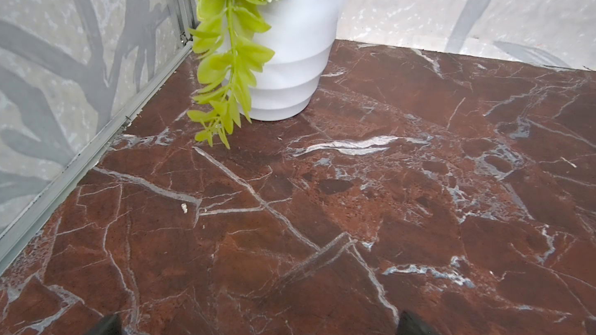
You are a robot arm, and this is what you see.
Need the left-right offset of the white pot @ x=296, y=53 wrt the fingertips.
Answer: The lateral offset of the white pot @ x=296, y=53 from the gripper fingertips is 3.0cm right.
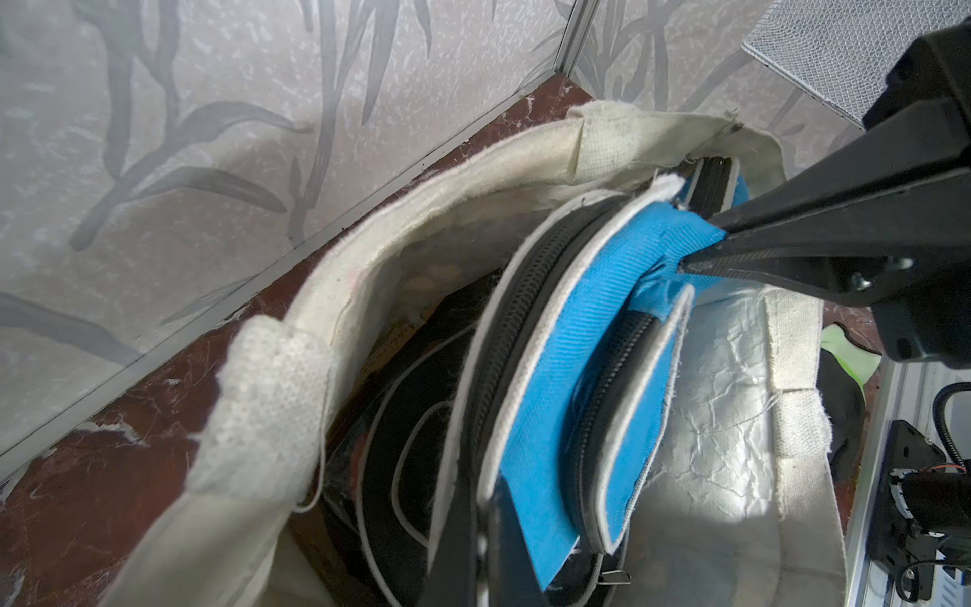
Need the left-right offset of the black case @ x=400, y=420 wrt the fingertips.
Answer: The lateral offset of the black case @ x=400, y=420 from the gripper fingertips is 5.7cm left.
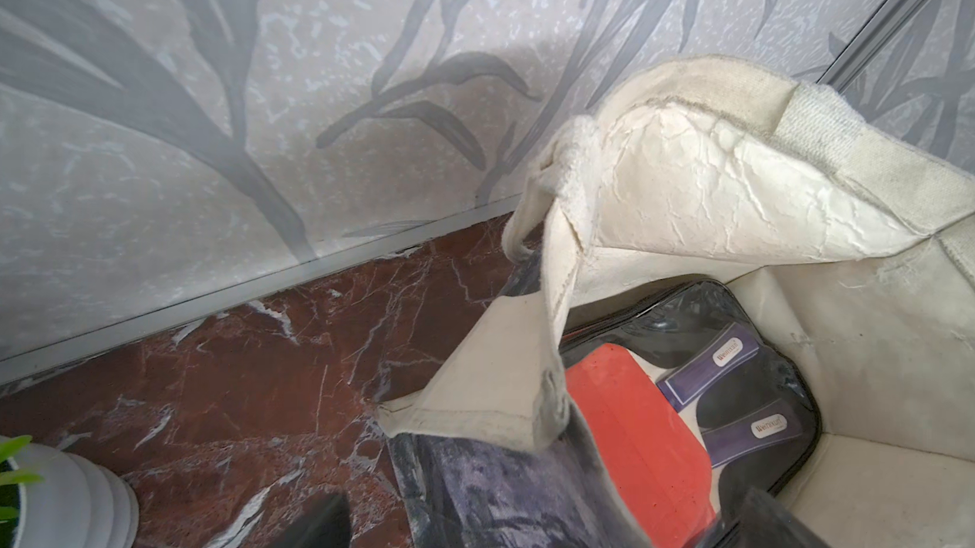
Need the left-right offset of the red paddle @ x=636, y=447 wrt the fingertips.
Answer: The lateral offset of the red paddle @ x=636, y=447 from the gripper fingertips is 6.8cm right.
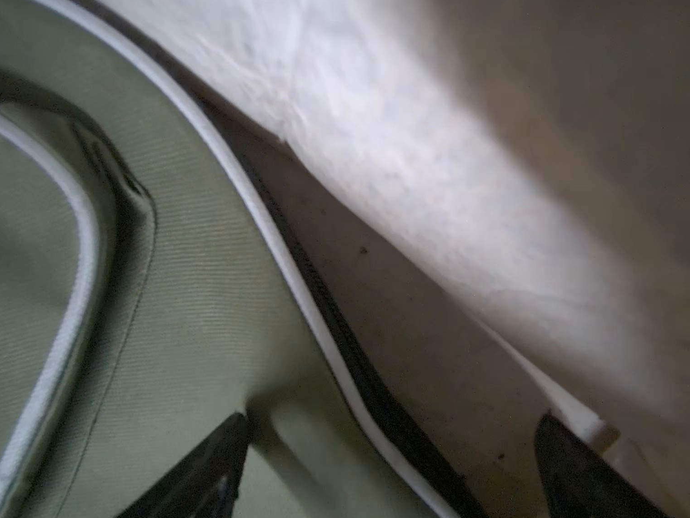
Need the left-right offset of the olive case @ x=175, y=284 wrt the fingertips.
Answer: The lateral offset of the olive case @ x=175, y=284 from the gripper fingertips is 6.9cm left.
